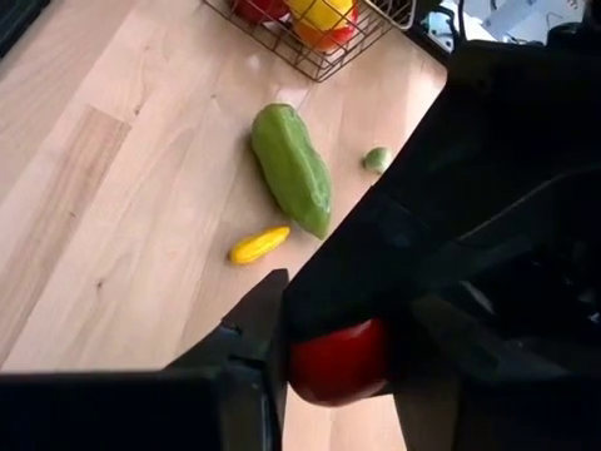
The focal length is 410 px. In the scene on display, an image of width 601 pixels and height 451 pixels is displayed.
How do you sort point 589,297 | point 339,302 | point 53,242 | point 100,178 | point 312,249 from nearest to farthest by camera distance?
point 339,302 → point 589,297 → point 53,242 → point 100,178 → point 312,249

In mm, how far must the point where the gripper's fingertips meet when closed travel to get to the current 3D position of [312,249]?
276

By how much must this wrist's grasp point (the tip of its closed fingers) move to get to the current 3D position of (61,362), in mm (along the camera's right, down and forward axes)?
(-156, 67, 139)

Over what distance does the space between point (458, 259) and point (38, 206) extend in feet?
0.93

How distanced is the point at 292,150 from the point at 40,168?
19.3 cm

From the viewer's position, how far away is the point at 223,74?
1.310 feet

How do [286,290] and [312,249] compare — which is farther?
[312,249]

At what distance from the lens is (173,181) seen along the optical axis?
0.33m

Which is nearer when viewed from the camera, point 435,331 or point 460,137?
point 435,331

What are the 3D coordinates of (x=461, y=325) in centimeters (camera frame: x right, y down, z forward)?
(3.0, 1.9, 7.7)

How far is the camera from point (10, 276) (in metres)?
0.25

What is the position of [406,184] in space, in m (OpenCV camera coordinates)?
(0.025, -0.010, 0.099)

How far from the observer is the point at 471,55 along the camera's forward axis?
10.3 cm

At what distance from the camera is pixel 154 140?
0.34 m

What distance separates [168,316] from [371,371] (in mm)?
236

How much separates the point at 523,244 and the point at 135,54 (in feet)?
1.19

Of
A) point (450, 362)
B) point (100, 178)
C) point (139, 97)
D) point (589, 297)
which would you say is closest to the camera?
point (450, 362)

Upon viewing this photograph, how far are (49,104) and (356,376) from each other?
315mm

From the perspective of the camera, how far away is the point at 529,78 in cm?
9.0

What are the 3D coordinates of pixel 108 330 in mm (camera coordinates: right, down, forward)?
(-129, 70, 269)

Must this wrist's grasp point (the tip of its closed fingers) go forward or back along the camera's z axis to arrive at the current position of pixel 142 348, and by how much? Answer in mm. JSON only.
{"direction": "forward", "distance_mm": 167}

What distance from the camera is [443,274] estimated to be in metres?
0.09

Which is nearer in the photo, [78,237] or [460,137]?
[460,137]

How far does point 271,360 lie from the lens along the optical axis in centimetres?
6.9

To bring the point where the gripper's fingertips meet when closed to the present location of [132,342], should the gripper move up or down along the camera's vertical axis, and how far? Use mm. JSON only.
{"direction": "down", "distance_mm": 61}

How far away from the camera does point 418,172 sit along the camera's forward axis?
100 millimetres

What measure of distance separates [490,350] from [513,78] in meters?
0.06
